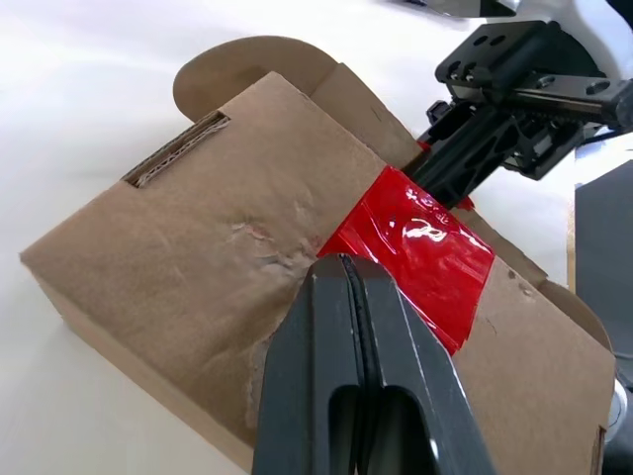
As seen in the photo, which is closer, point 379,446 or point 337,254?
point 379,446

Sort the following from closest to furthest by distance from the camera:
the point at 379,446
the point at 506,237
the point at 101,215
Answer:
the point at 379,446 < the point at 101,215 < the point at 506,237

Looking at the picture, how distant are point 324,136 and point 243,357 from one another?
7.6 cm

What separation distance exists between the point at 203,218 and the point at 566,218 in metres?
0.246

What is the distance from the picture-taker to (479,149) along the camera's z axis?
149 mm

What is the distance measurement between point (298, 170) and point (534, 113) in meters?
0.092

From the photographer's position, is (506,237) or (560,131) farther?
(506,237)

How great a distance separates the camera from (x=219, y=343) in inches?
3.50

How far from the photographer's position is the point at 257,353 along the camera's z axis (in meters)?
0.091

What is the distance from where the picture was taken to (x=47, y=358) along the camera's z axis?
0.415 ft

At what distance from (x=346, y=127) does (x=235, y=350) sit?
0.098 meters

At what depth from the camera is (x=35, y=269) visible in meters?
0.083

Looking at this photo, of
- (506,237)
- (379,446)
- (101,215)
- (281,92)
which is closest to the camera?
(379,446)

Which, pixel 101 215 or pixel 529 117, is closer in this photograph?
pixel 101 215

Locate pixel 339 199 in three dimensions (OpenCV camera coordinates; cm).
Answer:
(0.7, -1.2, 12.0)

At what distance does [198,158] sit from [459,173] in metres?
0.098

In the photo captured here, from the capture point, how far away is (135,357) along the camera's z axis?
83 millimetres

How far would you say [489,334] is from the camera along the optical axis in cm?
11.5

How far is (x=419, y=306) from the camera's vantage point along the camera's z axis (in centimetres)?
11.0

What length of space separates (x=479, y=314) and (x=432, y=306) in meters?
0.017

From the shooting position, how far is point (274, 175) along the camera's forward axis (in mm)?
116

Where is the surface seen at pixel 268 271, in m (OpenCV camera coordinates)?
(-0.013, 0.009, 0.103)

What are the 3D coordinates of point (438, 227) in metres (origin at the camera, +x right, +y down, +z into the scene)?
(0.039, -0.004, 0.126)
